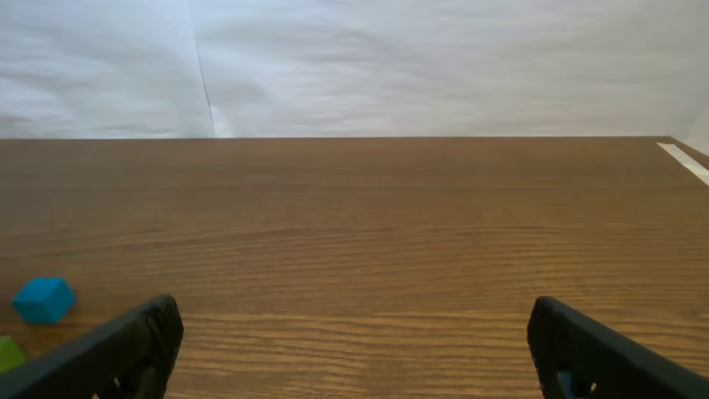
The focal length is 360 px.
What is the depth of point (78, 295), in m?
0.332
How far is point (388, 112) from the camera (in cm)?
61.0
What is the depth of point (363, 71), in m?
0.572
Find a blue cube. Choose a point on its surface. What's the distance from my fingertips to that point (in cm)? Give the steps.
Where the fingertips would meet: pixel (353, 314), depth ≈ 9.9 cm
Blue cube: pixel (42, 300), depth ≈ 29.4 cm
Ahead = object depth - fingertip depth = 29.4 - 9.9 = 19.5 cm
Right of the fingertips ≈ -25.4 cm
Down from the fingertips ≈ 4.9 cm
Distance = √(ahead² + right² + down²) = √(19.5² + (-25.4)² + 4.9²) = 32.4 cm
